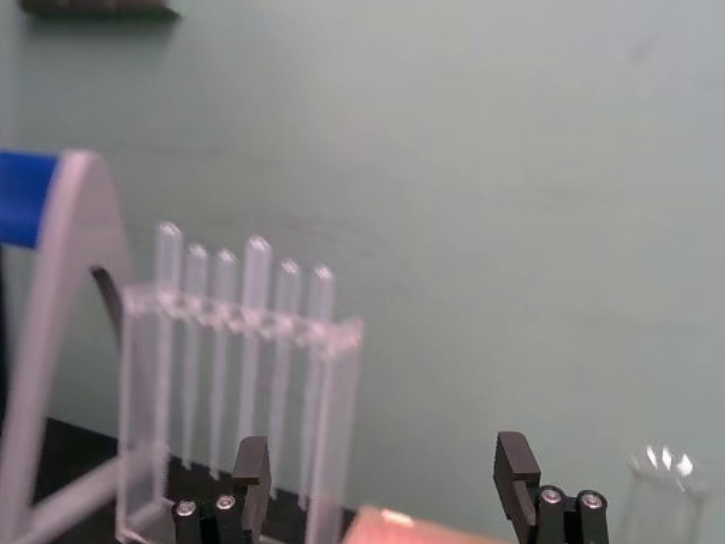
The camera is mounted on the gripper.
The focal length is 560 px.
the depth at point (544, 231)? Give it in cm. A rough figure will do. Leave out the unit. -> 67
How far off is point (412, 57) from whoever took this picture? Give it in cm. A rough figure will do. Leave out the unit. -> 69
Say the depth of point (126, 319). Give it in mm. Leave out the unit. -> 363
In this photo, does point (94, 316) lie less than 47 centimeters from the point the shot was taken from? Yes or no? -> No.
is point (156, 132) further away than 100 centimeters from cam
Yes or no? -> No.
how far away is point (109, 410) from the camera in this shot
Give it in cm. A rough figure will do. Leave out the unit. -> 92
